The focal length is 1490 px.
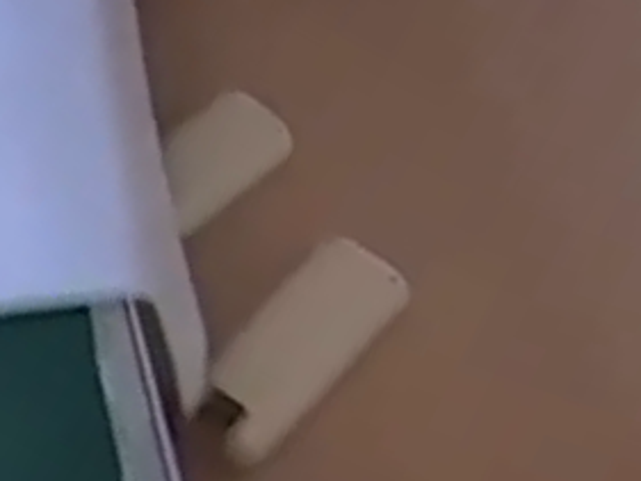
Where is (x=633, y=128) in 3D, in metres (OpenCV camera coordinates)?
(0.174, -0.062, 0.842)

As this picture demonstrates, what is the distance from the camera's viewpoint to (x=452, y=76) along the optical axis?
2.683ft

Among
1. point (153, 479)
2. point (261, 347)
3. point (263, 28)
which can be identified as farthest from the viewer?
point (263, 28)

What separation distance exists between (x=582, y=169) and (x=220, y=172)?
295 millimetres

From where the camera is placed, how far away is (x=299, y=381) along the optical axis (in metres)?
0.613

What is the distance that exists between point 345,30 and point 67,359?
16.08 inches

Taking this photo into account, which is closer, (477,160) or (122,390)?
(122,390)

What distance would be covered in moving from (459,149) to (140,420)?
483 millimetres

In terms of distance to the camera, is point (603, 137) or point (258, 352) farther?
point (603, 137)

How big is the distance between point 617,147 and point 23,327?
50.3 centimetres

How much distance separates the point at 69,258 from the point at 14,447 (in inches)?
2.52

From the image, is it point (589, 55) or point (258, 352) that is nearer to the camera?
point (258, 352)

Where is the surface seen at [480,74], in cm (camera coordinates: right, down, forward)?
(8.7, -9.1, 81.6)

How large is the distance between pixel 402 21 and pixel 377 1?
0.020 metres

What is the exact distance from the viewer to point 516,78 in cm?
81.9

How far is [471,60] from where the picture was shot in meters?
0.811

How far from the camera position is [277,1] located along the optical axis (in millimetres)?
780

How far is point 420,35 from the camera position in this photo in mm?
796

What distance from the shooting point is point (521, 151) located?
0.861m

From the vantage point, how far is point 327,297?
1.950 feet

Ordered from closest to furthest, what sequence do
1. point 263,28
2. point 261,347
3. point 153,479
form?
1. point 153,479
2. point 261,347
3. point 263,28

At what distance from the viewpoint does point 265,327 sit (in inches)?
23.93

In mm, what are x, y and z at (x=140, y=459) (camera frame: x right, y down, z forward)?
(-49, 60, 402)
